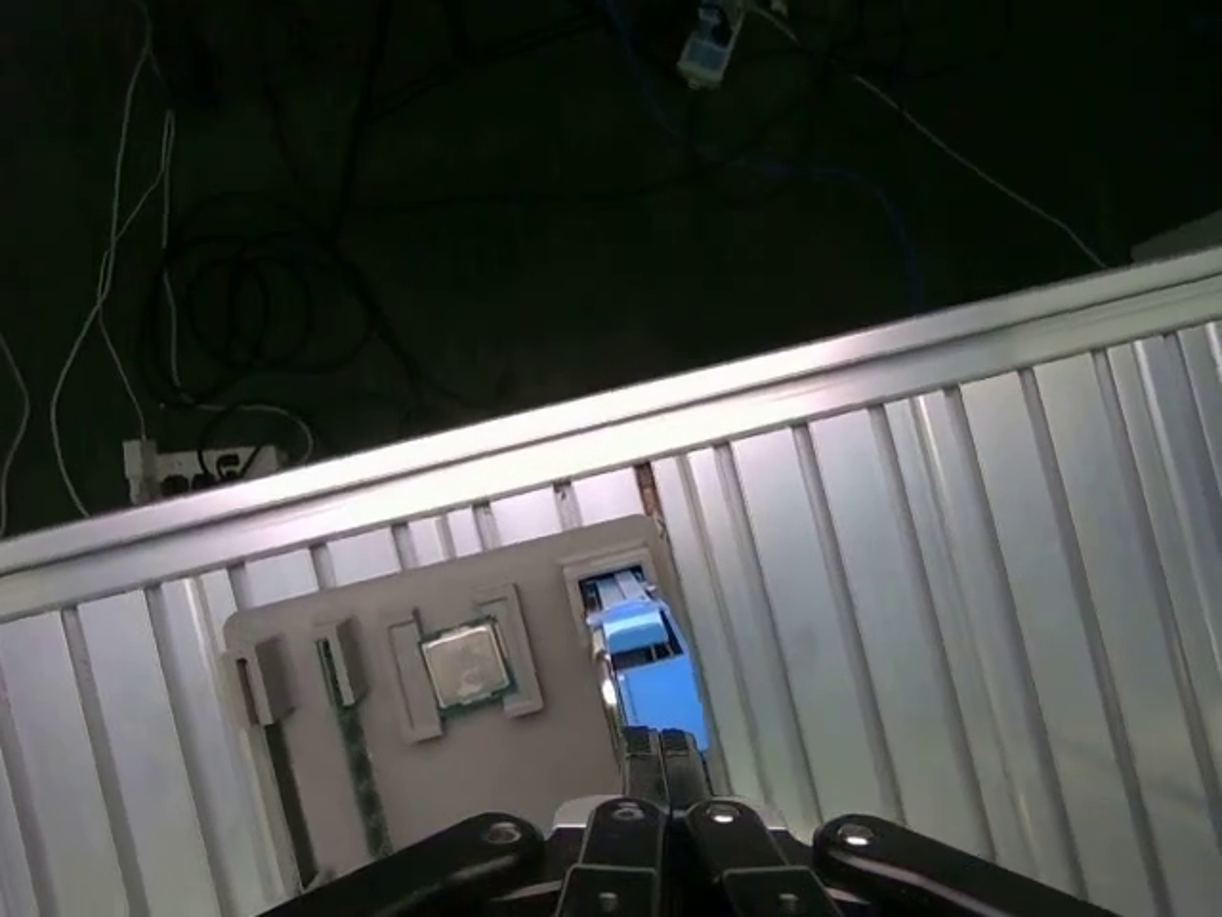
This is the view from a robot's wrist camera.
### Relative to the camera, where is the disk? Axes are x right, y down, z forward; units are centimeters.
(1.0, 4.6, 20.2)

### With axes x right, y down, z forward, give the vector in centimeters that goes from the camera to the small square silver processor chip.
(-6.7, 8.9, 33.9)

